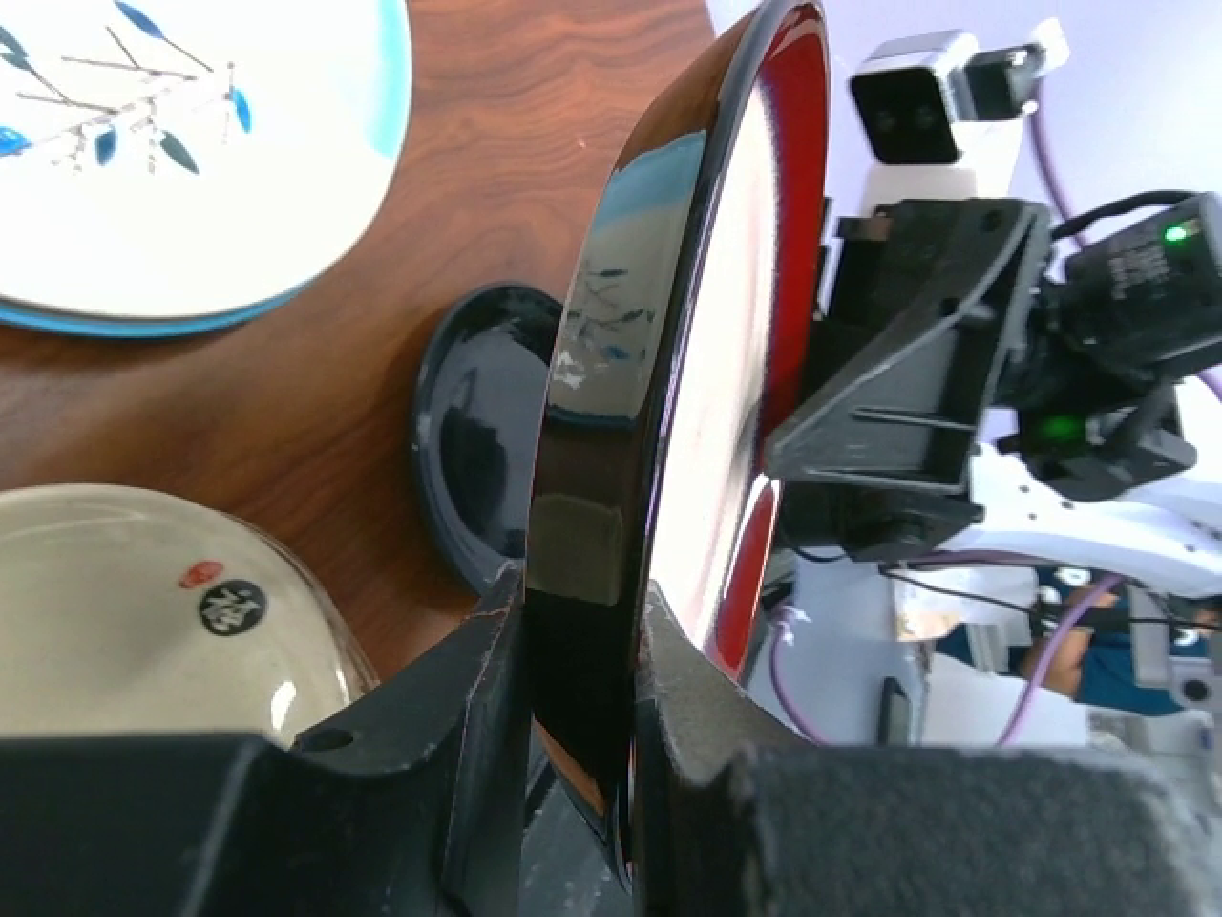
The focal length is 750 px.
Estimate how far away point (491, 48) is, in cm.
35.9
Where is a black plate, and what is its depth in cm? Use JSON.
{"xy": [482, 383], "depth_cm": 32.7}
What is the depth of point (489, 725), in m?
0.087
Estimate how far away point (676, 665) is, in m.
0.095
